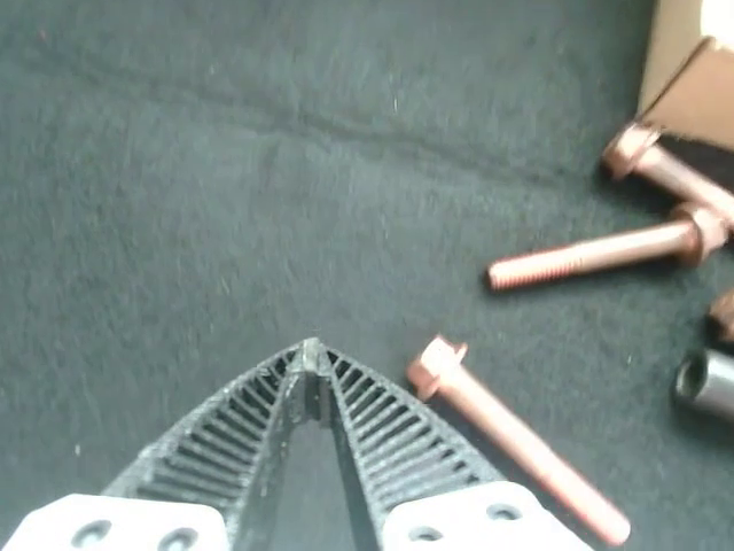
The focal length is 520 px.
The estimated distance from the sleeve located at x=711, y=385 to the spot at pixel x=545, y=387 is 42 millimeters.
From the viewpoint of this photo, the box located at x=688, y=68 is 151 millimeters away.
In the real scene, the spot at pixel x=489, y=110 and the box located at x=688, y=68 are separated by 59 millimeters, point to point.
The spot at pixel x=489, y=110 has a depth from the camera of 183 millimeters.
